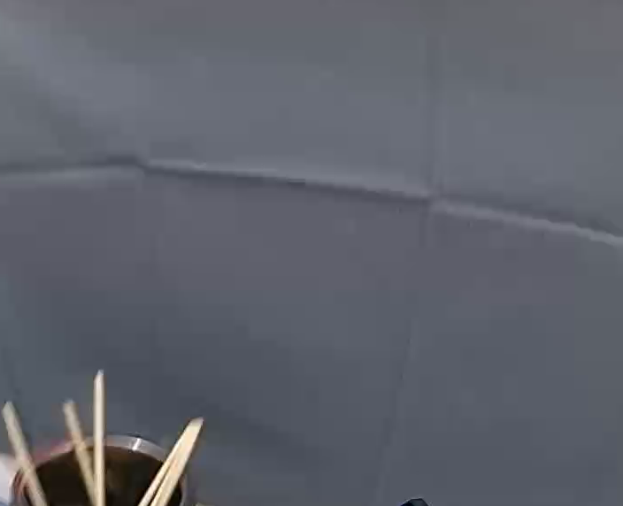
depth of the point at [207, 77] - 0.366 m
farther from camera (the point at [82, 470] vs the point at [233, 259]) - the point at [233, 259]
camera-to-point at [83, 319] distance - 0.423 m
distance camera to the point at [395, 439] - 0.407 m
farther from lens, the point at [521, 121] or the point at [49, 337] - the point at [49, 337]
